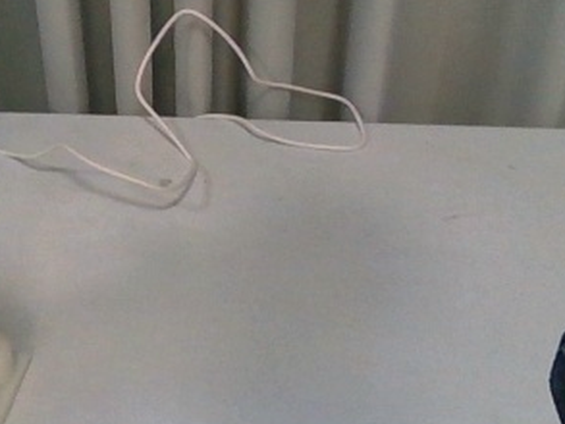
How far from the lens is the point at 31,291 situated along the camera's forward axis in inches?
15.76

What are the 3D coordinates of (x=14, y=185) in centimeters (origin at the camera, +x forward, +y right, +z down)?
(48.1, -17.4, -1.7)

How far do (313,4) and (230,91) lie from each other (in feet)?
0.29

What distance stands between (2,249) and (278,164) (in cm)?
19.3

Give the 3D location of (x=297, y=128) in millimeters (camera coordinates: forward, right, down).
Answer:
(567, 10, -62)

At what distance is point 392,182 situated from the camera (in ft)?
1.69

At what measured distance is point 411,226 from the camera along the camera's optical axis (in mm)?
475

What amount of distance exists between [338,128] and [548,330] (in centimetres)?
22.2

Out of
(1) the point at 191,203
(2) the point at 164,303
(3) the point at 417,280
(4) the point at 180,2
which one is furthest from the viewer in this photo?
(4) the point at 180,2

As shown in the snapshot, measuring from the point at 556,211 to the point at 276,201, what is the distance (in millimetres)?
170

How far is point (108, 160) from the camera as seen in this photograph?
1.689 feet

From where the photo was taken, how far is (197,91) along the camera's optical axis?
57.3cm

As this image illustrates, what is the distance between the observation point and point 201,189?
493 millimetres

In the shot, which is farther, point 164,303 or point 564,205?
point 564,205

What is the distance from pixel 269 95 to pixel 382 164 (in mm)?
105

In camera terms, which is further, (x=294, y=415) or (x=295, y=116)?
(x=295, y=116)

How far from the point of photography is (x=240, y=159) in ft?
1.73

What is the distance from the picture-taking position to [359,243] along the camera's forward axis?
456mm

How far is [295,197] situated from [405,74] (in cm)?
16.9

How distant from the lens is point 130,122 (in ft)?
1.84

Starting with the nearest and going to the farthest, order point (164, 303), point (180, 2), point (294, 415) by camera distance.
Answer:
point (294, 415)
point (164, 303)
point (180, 2)

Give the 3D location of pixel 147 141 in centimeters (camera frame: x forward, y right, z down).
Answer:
(53.8, -9.6, -5.0)
